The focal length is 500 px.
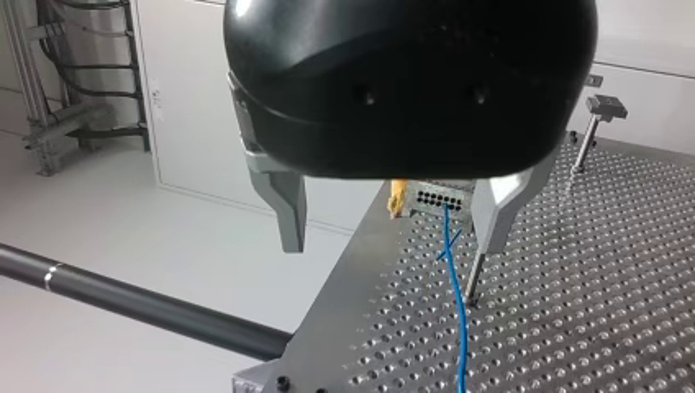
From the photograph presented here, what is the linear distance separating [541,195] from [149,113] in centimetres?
147.5

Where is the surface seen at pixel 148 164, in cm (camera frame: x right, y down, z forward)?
(-83.6, -17.6, 205.5)

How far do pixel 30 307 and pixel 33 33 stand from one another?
0.98m

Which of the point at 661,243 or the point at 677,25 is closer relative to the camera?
the point at 661,243

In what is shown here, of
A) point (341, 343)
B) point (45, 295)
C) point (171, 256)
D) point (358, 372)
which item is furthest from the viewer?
point (171, 256)

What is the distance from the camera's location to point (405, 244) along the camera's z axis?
54.1cm

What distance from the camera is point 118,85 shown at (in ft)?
6.52

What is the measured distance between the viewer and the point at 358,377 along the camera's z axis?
0.38 meters

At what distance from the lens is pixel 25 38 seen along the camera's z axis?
1.71 m

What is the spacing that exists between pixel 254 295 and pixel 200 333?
102.6 cm

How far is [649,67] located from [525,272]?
0.97 m

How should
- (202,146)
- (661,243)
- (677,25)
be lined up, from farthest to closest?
1. (202,146)
2. (677,25)
3. (661,243)

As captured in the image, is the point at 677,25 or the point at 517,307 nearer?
the point at 517,307

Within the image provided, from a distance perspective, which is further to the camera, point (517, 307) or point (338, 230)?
point (338, 230)

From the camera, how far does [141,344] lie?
128.7 centimetres

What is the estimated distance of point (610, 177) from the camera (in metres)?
0.73

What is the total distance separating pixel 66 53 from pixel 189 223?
826 mm

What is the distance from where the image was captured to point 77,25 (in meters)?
1.84

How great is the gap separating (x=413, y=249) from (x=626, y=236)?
0.878 ft

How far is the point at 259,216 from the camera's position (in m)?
1.80

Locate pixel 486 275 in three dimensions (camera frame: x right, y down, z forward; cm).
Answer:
(13.6, 7.0, 50.6)

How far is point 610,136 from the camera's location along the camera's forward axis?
50.84 inches

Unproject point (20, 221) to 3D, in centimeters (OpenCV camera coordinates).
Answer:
(-110.4, 4.8, 166.6)
